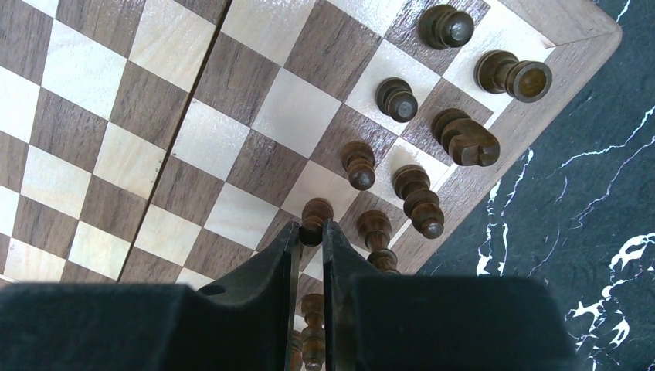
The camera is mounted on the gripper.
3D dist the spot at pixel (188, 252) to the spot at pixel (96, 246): 5.0 cm.
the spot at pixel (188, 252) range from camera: 18.2 cm.
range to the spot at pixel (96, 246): 18.1 cm.
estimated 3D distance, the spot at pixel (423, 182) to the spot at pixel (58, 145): 17.2 cm.
